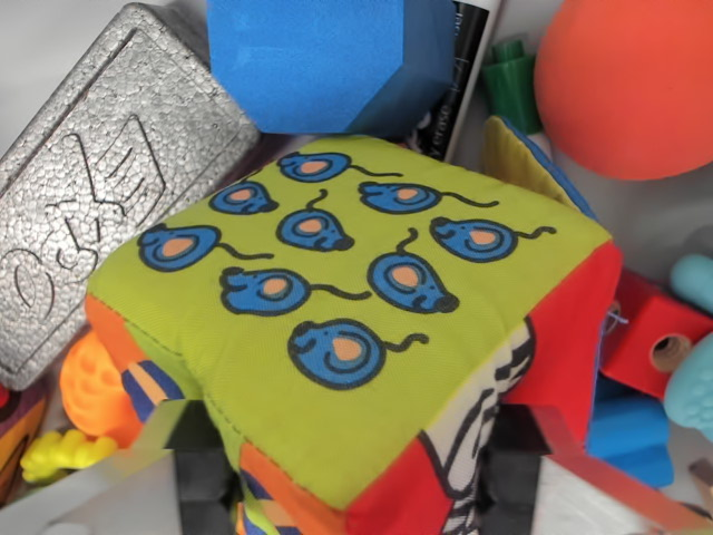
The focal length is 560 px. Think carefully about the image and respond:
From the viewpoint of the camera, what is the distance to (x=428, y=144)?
6.94 inches

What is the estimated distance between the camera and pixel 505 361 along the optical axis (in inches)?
3.34

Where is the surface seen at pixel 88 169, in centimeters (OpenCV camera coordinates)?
(-8.2, -3.0, 16.9)

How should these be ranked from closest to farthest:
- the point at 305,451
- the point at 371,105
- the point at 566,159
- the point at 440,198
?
the point at 305,451
the point at 440,198
the point at 371,105
the point at 566,159

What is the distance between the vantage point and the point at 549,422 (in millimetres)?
91

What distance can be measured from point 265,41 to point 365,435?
10.0 cm

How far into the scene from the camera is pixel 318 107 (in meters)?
0.134

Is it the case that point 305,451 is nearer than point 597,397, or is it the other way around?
point 305,451

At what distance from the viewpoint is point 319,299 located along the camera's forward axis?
90 millimetres

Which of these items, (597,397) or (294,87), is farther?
(597,397)

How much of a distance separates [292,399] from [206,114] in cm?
11.3

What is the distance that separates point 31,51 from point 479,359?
0.604 ft

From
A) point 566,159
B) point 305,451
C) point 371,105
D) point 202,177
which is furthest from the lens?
point 566,159

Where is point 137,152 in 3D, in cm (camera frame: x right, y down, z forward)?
(-6.7, -3.4, 16.7)

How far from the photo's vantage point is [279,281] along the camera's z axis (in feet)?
0.307

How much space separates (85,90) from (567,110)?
135 millimetres

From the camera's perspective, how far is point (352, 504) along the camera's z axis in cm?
6.8

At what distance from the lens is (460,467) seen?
0.082 metres

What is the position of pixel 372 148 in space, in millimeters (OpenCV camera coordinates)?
(2, -27, 128)

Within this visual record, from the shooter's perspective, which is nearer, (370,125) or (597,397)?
(370,125)

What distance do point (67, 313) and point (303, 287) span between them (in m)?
0.126

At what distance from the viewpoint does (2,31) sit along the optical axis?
184mm

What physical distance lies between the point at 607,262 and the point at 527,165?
0.044 meters
